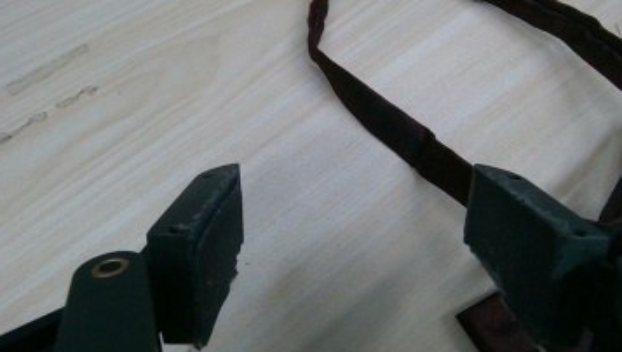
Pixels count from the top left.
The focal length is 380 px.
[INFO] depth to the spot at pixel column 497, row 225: 8.5 cm.
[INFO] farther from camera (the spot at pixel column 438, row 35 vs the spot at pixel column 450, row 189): The spot at pixel column 438, row 35.
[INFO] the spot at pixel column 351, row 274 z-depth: 12.7 cm.
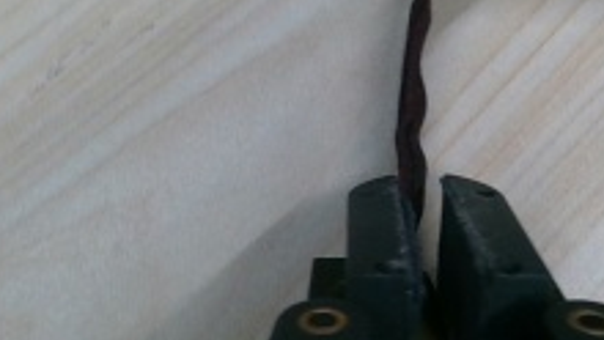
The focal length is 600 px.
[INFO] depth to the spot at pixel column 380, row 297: 7.2 cm.
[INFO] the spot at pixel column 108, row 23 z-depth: 12.7 cm.
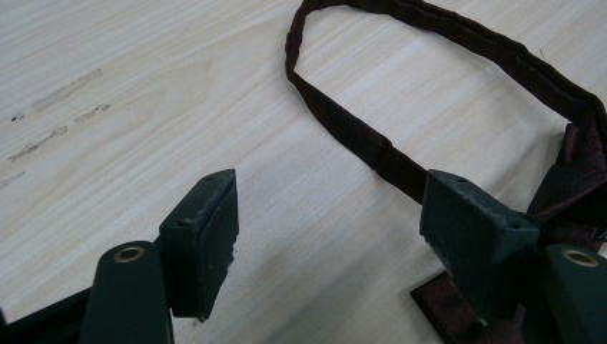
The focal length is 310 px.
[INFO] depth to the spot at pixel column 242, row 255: 12.7 cm.
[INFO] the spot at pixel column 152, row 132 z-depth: 15.4 cm.
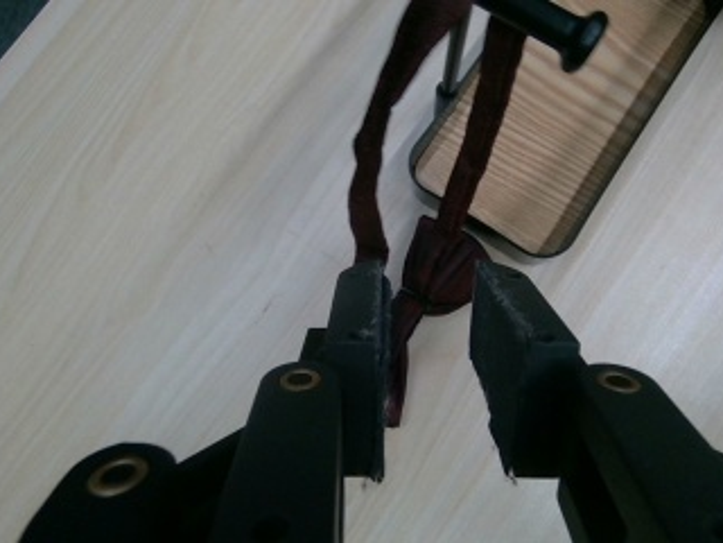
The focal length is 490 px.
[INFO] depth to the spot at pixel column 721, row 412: 25.6 cm.
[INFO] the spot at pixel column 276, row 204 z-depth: 30.5 cm.
